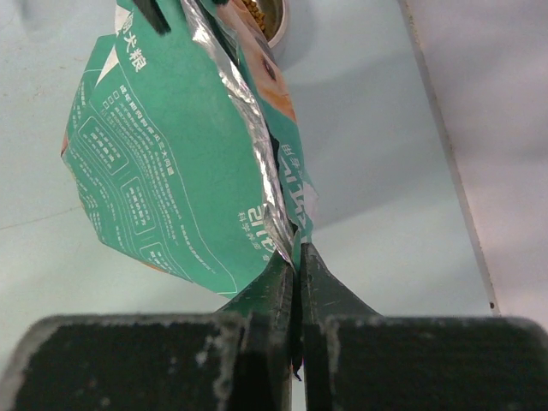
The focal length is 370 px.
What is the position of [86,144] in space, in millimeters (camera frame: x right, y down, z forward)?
(-107, -35, 218)

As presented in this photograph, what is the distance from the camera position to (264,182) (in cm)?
12.6

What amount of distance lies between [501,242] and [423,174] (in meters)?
0.170

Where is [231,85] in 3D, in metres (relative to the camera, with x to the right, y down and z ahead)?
(-0.014, -0.039, 0.122)

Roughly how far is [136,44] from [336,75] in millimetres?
416

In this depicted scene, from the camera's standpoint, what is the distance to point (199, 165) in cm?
16.4

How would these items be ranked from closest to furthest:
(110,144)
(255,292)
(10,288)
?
(255,292) → (110,144) → (10,288)

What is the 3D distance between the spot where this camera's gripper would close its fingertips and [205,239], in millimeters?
51

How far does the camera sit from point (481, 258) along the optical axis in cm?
59.7

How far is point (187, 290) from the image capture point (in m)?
0.451

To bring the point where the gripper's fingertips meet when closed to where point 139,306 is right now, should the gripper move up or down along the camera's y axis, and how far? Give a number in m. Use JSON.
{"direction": "down", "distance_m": 0.098}

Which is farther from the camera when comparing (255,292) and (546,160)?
(546,160)

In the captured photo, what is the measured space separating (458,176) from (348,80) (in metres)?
0.245

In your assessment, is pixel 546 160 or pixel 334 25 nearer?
pixel 546 160

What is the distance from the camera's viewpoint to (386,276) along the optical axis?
536mm

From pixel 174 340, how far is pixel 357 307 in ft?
0.185

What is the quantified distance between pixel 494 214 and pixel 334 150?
0.926ft

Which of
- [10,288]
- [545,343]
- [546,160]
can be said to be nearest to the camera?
[545,343]

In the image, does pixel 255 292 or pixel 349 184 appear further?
pixel 349 184

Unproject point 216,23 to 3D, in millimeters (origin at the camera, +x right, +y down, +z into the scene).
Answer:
(-19, -61, 125)

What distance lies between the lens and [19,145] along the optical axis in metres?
0.409

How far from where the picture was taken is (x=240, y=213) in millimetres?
159

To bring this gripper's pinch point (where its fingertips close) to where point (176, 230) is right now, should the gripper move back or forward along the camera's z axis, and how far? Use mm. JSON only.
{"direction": "forward", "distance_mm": 42}

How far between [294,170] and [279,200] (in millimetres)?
23

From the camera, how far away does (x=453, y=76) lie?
547 mm

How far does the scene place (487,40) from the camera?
482mm

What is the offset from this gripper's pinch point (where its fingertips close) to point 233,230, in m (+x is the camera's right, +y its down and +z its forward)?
(-0.027, -0.007, 0.016)
